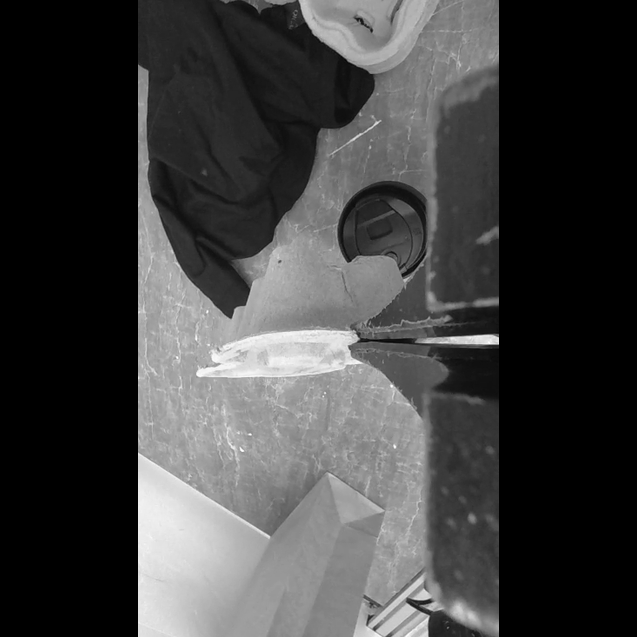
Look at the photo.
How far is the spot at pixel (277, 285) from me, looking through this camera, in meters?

0.151 m

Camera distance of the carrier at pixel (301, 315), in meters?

0.142 m

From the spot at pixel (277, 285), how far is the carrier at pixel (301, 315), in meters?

0.018 m

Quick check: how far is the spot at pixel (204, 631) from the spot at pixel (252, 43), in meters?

0.890 m

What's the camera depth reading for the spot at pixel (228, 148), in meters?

0.399 m

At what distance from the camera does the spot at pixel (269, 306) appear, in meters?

0.145 m

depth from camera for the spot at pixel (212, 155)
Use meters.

0.420 m

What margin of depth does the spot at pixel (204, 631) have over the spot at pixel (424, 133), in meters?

0.246 m

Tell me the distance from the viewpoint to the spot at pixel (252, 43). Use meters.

0.375 m

